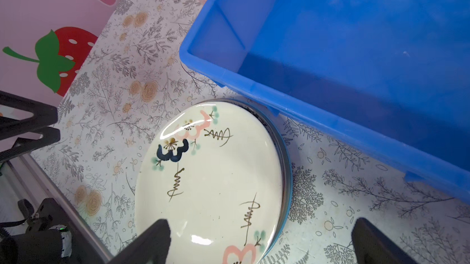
* **in-plane offset from the gripper axis to the blue plastic bin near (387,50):** 6.1in right and 2.3in up
* **forward distance from the fingertips along the approach axis to the blue plastic bin:** 7.0in
